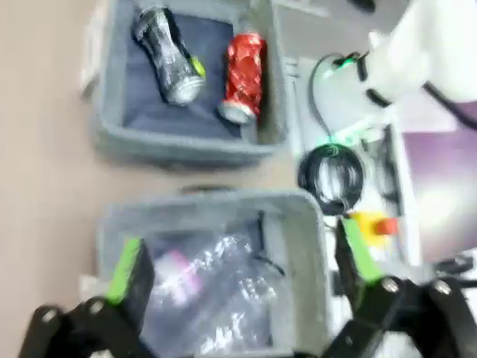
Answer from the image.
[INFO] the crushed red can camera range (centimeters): 41.8
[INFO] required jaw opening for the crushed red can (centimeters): 4.4
